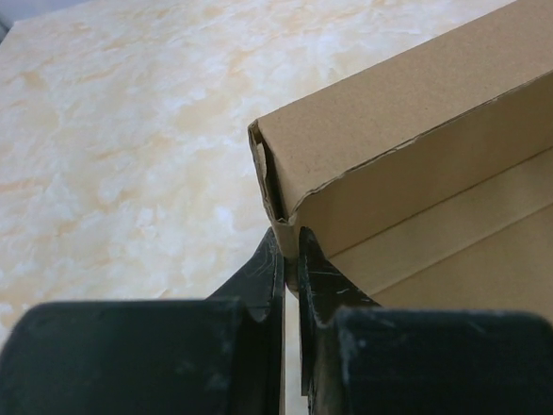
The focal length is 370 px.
> What's the left-right separation from the fingertips to the paper box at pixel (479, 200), in meters?
right 0.110 m
> What distance along the pointing axis separates the jaws from the paper box, in meters?
around 0.054 m
